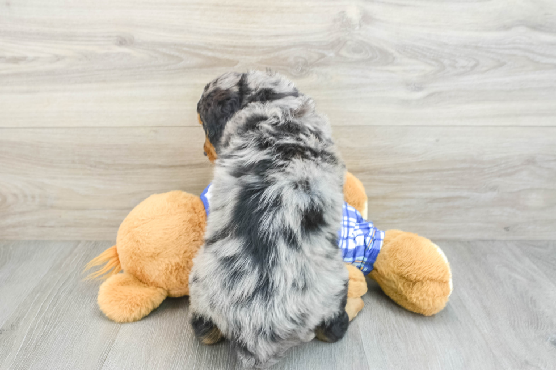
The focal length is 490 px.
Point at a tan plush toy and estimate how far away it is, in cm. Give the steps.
Location: (182, 238)
Opposite edges: (91, 260), (449, 266)
Apparent size = sqrt((449 - 91)^2 + (266 - 260)^2) = 358 px
Real size ≈ 41.0 cm
Depth = focal length * real size / apparent size = 490 * 41.0 / 358 = 56.1 cm
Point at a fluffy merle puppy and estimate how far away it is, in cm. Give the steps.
Location: (269, 221)
Opposite edges: (264, 73), (273, 361)
Apparent size = sqrt((273 - 264)^2 + (361 - 73)^2) = 288 px
Real size ≈ 26.9 cm
Depth = focal length * real size / apparent size = 490 * 26.9 / 288 = 45.8 cm
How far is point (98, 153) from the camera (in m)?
0.655
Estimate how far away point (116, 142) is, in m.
0.649
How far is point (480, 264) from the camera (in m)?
0.652
